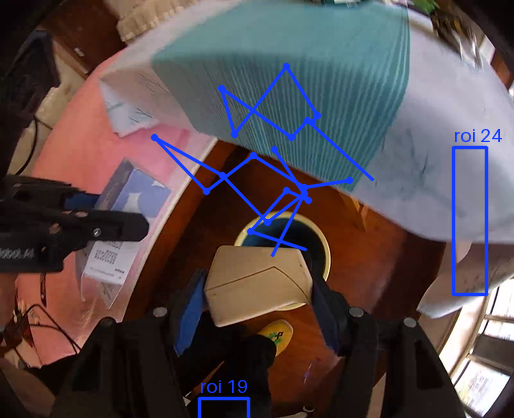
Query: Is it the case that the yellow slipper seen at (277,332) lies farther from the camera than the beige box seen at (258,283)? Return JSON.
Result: {"estimate": true}
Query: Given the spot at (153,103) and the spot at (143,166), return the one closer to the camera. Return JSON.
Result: {"estimate": "spot at (153,103)"}
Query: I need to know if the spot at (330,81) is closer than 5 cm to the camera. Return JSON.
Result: {"estimate": false}
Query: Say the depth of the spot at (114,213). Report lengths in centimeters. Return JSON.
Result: {"estimate_cm": 10.1}
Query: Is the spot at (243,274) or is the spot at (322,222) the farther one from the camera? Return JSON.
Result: {"estimate": "spot at (322,222)"}
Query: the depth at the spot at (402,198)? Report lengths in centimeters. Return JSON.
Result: {"estimate_cm": 13.2}
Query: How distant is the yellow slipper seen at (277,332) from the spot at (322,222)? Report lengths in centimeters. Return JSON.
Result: {"estimate_cm": 43.6}
